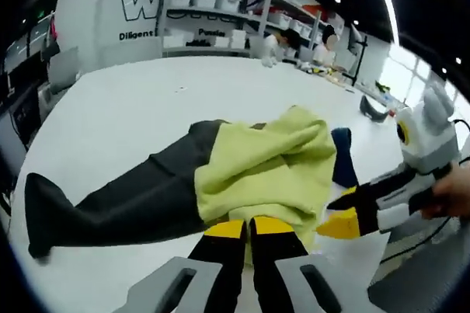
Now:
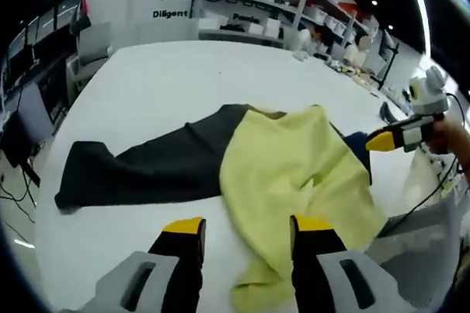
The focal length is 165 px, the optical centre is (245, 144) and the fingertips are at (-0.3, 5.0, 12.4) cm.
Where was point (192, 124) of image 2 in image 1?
[158, 154]
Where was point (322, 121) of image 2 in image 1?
[306, 121]
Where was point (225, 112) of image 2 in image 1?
[196, 132]
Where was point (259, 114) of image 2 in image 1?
[234, 128]
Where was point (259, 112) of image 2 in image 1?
[232, 126]
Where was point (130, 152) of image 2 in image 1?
[91, 198]
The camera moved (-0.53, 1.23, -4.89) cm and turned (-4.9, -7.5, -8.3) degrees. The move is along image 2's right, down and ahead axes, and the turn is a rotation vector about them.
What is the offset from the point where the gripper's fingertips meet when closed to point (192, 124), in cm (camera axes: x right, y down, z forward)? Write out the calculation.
In image 1: (158, 154)
Lens distortion: small
With the camera's turn undone = (158, 154) rotated by (4.9, 7.5, 8.3) degrees = (184, 129)
Parallax in x = 184 - 192 = -8 px, too small to triangulate
Depth ≈ 29.3 cm
Right of the camera ≈ -9.7 cm
Down from the camera ≈ -3.7 cm
Offset = (right, down, depth) - fingertips = (-9.7, -3.7, 29.3) - (-0.3, 5.0, 12.4) = (-9.4, -8.7, 16.9) cm
Is that point where the fingertips would close? no
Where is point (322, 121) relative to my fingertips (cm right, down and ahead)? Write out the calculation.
In image 1: (306, 121)
Lens distortion: too large to triangulate
Depth ≈ 29.8 cm
Right of the camera ≈ 15.1 cm
Down from the camera ≈ -4.5 cm
Offset = (right, down, depth) - fingertips = (15.1, -4.5, 29.8) - (-0.3, 5.0, 12.4) = (15.4, -9.5, 17.4) cm
Is that point where the fingertips would close? no
